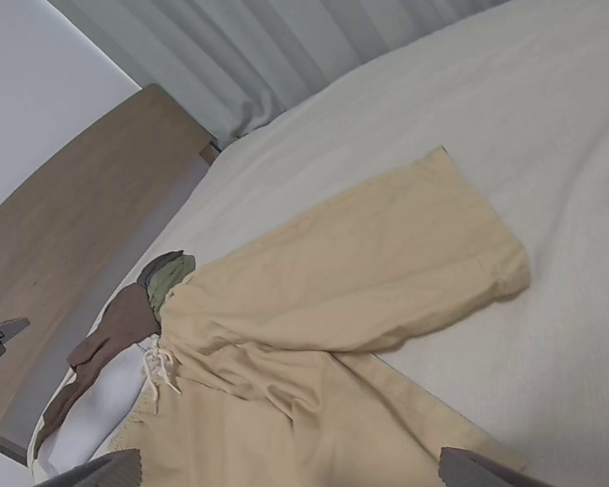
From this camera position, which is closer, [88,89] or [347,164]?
[347,164]

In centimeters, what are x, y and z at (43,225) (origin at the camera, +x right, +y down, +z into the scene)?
(-84.8, -8.7, 86.4)

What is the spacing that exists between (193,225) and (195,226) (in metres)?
0.020

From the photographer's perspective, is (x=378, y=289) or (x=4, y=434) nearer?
(x=378, y=289)

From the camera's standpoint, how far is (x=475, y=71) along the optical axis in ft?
1.580

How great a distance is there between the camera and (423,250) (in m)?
0.253

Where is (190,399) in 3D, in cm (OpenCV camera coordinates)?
(-12.4, 16.7, 30.7)

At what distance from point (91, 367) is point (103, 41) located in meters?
1.404

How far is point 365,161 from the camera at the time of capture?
18.39 inches

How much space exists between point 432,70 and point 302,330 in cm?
62.4

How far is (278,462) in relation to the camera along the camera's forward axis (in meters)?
0.191

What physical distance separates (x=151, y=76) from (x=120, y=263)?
2.782ft

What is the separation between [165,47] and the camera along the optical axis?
1.175 meters

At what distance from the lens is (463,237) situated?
236mm

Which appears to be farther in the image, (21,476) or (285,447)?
(21,476)

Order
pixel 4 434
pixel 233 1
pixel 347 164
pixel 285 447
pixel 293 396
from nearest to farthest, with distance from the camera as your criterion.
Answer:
1. pixel 285 447
2. pixel 293 396
3. pixel 347 164
4. pixel 4 434
5. pixel 233 1

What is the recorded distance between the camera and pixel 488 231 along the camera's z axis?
0.737 ft

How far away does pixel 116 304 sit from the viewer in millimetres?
626

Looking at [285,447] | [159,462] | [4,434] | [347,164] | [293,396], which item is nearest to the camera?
[285,447]

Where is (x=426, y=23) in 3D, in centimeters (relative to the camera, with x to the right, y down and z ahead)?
(39.4, -72.5, 91.8)

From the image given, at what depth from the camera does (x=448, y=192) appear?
287 mm

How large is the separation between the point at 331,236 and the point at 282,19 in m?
1.053

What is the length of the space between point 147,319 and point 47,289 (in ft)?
1.962
